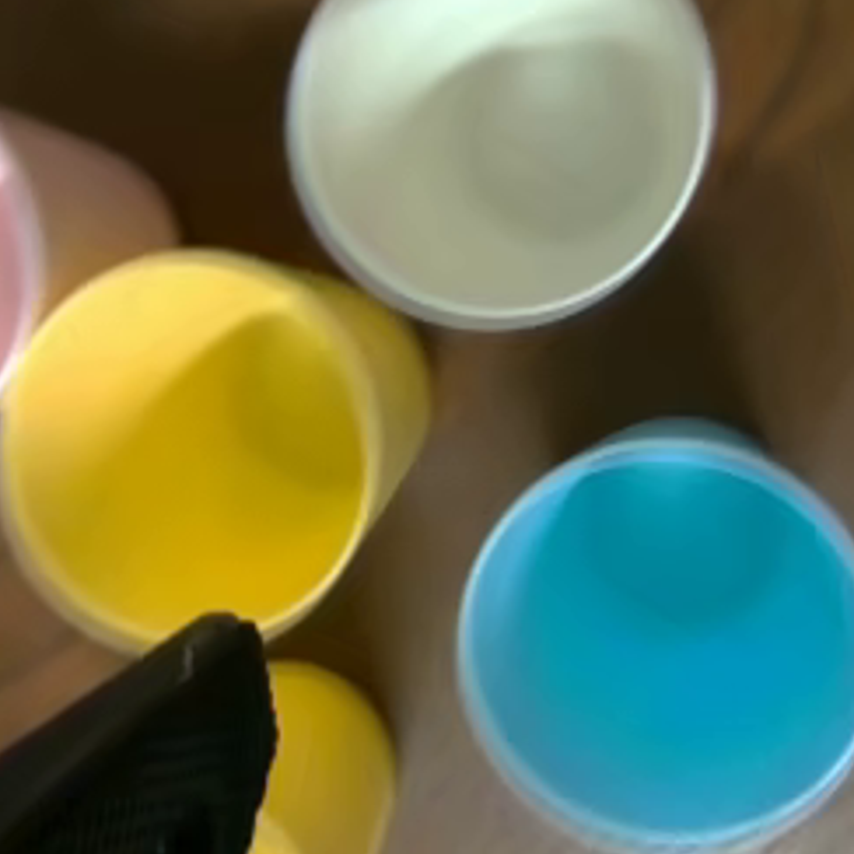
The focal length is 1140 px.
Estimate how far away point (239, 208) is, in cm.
29.8
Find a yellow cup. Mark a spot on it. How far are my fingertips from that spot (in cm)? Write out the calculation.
Where the fingertips would meet: at (578, 720), depth ≈ 9.5 cm
Yellow cup: at (215, 407), depth ≈ 28.4 cm
Forward = object depth - fingertip depth = 28.4 - 9.5 = 18.9 cm
Right of the fingertips ≈ -9.1 cm
Down from the fingertips ≈ -0.9 cm
Straight-line distance = √(forward² + right² + down²) = √(18.9² + (-9.1)² + (-0.9)²) = 21.0 cm
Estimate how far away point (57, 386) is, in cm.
22.4
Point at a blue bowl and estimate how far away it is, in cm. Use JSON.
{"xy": [673, 638], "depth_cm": 27.8}
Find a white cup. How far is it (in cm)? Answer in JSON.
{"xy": [502, 85], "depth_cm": 28.2}
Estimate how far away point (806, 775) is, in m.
0.206
